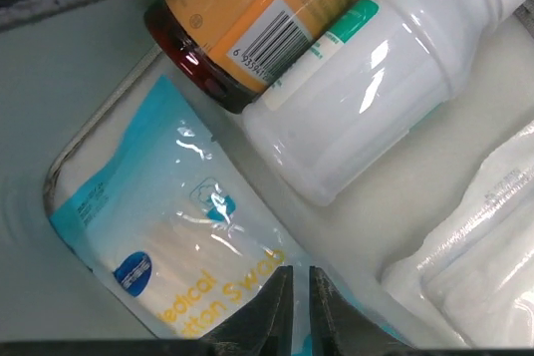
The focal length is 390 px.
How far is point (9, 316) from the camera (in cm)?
14.0
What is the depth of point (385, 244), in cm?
16.9
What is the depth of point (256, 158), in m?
0.17
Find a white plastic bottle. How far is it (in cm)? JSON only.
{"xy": [394, 58], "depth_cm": 11.4}
